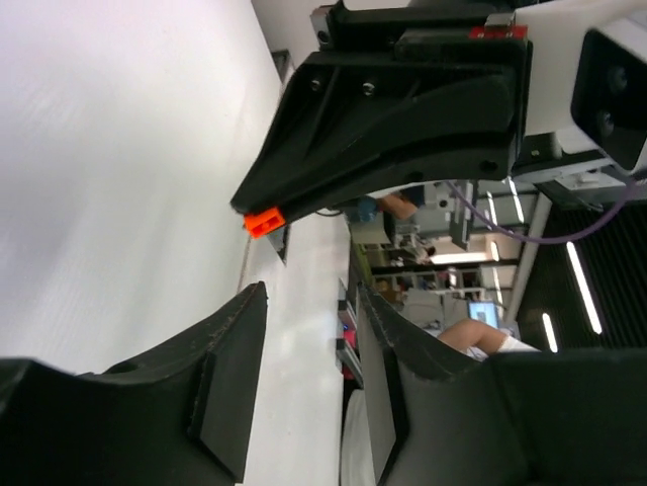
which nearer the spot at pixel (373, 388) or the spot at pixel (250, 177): the spot at pixel (373, 388)
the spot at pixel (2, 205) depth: 0.230 m
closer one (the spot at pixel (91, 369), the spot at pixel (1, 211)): the spot at pixel (1, 211)
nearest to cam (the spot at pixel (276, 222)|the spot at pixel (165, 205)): the spot at pixel (276, 222)
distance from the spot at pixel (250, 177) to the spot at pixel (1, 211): 0.162 m
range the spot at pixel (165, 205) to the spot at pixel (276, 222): 0.238 m
